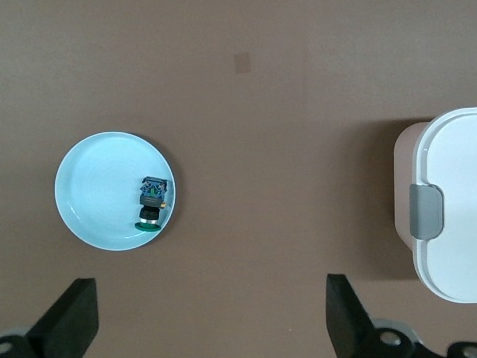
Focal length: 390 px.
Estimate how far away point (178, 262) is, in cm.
61.6
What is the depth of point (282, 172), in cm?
60.4
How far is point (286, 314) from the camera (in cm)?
62.2
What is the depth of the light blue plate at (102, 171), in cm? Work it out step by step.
Real size ≈ 18.3 cm
Edge pixels: (115, 132), (115, 250)
Size in pixels = 250 - 132 = 118 px
Depth = focal length × real size / size in pixels = 390 × 18.3 / 118 = 60.5 cm
